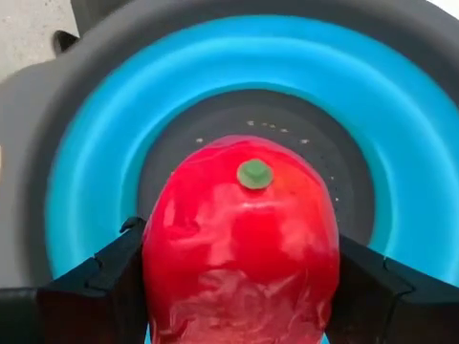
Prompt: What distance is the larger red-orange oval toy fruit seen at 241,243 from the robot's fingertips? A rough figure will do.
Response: around 4 centimeters

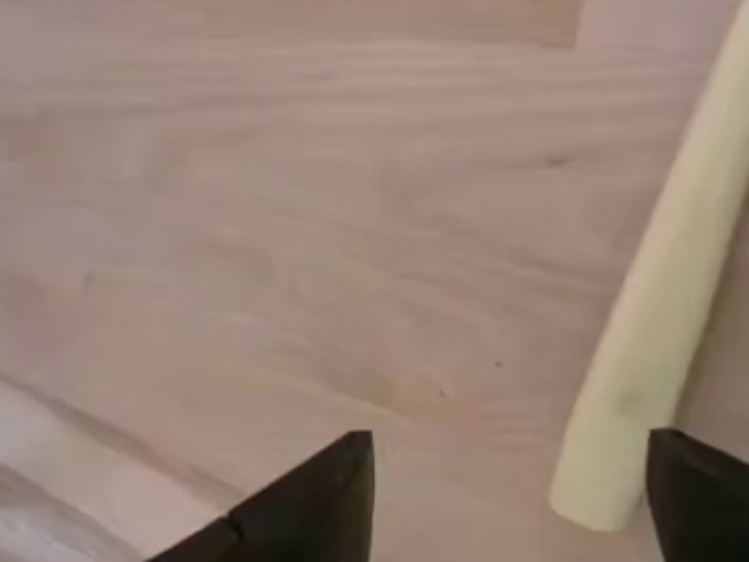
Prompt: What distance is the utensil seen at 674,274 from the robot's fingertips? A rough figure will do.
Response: around 6 centimeters

